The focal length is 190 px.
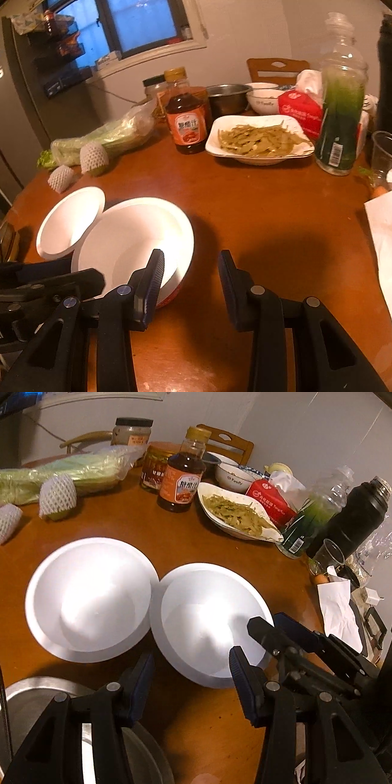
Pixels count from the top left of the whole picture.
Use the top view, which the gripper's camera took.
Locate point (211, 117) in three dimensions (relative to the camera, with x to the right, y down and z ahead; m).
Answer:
(0.030, -0.155, 0.345)

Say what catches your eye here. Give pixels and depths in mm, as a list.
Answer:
- wooden table (256,205): 208 mm

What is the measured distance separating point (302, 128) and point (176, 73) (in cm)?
24.0

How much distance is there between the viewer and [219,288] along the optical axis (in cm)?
14.7

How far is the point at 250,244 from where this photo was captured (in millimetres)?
173

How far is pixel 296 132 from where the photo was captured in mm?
274

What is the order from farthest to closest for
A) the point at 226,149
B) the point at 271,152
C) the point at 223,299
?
the point at 226,149 > the point at 271,152 > the point at 223,299

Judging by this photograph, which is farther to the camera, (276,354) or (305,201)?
(305,201)

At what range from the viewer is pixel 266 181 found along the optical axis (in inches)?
9.22

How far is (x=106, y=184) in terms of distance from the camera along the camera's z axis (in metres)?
0.313

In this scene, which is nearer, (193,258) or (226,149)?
(193,258)

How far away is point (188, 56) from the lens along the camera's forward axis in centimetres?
101.4

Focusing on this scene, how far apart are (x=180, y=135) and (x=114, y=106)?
1263 millimetres

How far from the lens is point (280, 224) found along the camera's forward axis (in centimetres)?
18.2

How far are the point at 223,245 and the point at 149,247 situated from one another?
73 mm

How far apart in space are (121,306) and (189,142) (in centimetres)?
27.7

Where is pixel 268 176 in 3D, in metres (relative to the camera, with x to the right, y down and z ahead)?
(0.100, -0.028, 0.242)

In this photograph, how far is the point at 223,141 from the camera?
297 mm
